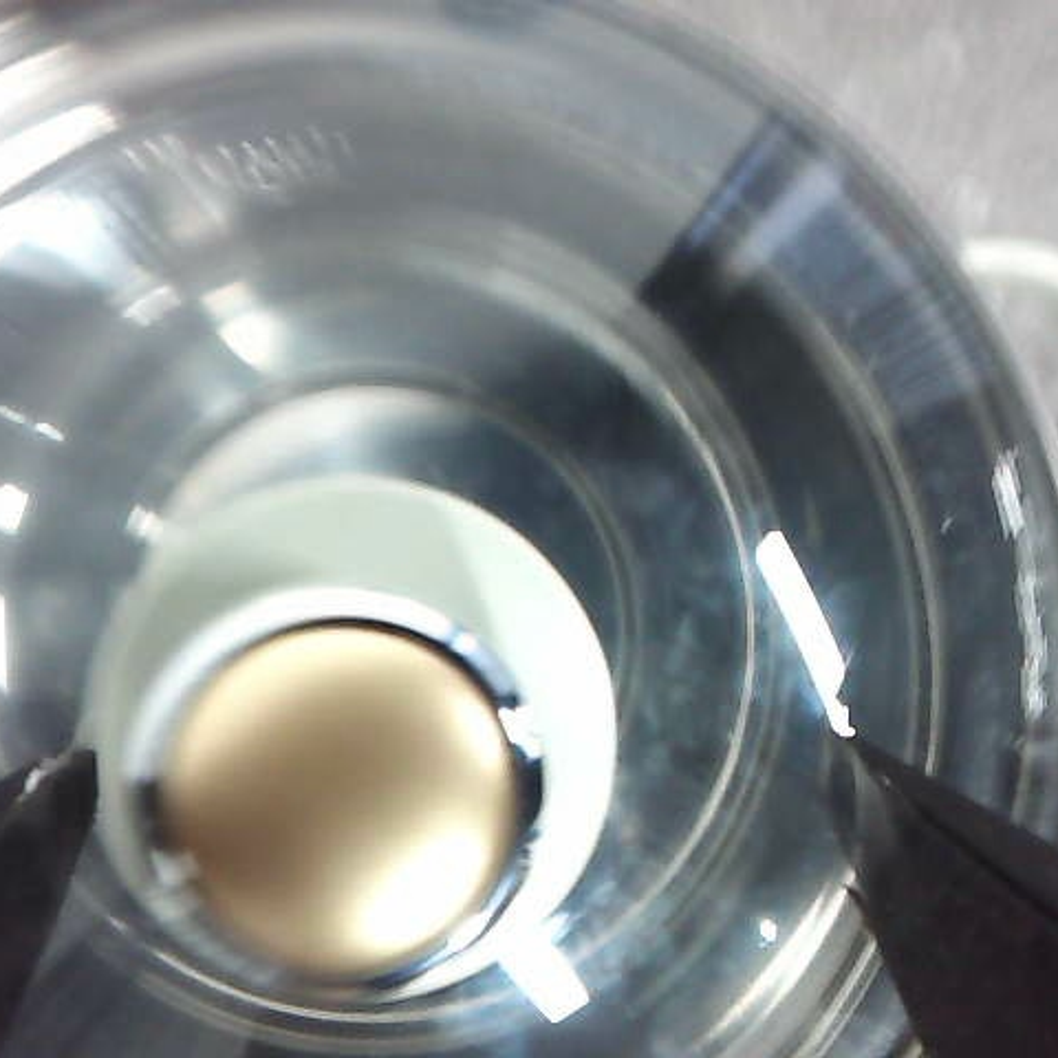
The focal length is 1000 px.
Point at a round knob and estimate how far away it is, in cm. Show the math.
Location: (340, 783)
Opposite edges: (213, 918), (471, 674)
Span in pixels = √((471 − 213)² + (918 − 674)²) = 355 px
True span ≈ 3.9 cm
Distance from the camera = focal length × true span ÷ span in pixels = 1000 × 3.9 ÷ 355 = 11.0 cm
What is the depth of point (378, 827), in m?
0.109
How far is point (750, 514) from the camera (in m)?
0.237
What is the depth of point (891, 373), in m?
0.175
